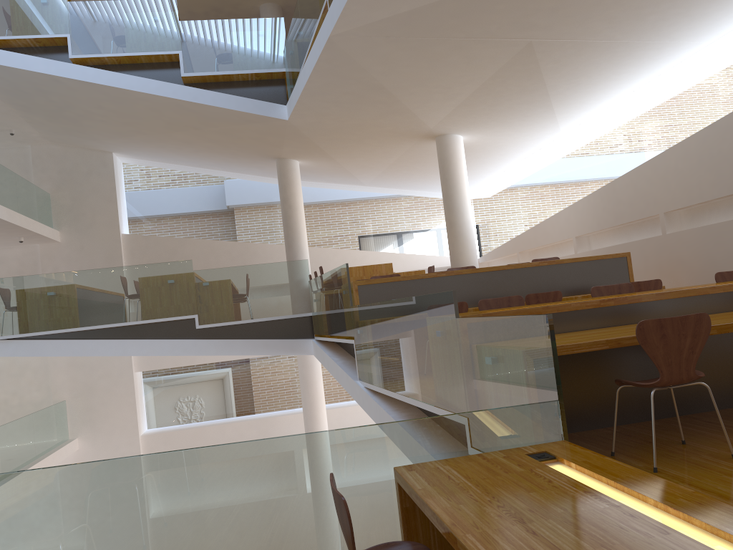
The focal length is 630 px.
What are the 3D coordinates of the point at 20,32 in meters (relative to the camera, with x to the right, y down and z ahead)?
(-4.75, -3.33, 8.72)

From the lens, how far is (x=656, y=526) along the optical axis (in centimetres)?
168

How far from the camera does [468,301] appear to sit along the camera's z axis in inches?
268

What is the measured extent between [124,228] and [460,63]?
8872mm

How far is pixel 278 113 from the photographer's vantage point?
9224 millimetres

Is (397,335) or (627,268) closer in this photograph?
(397,335)

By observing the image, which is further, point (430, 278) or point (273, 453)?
point (430, 278)

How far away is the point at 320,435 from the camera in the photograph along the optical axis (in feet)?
8.73

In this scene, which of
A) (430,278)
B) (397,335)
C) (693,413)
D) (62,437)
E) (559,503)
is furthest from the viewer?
(62,437)

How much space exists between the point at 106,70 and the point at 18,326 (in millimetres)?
3702

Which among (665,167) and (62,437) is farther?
(62,437)

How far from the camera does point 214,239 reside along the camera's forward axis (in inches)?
533

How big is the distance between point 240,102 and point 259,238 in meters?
4.89

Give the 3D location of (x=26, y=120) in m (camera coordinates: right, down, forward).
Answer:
(-6.08, -2.75, 11.33)

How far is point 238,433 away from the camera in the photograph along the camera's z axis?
13100 mm

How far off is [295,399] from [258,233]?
11.9 ft

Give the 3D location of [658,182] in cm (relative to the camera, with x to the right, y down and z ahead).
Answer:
(355, -112, 771)

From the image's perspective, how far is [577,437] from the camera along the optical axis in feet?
12.3

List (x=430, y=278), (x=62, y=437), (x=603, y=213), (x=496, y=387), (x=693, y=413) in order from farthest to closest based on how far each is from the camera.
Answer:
(x=62, y=437) → (x=603, y=213) → (x=430, y=278) → (x=693, y=413) → (x=496, y=387)

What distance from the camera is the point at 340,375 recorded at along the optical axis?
23.9ft

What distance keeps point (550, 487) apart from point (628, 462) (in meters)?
1.21

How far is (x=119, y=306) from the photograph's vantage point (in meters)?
8.65

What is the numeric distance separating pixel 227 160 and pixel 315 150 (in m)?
2.36
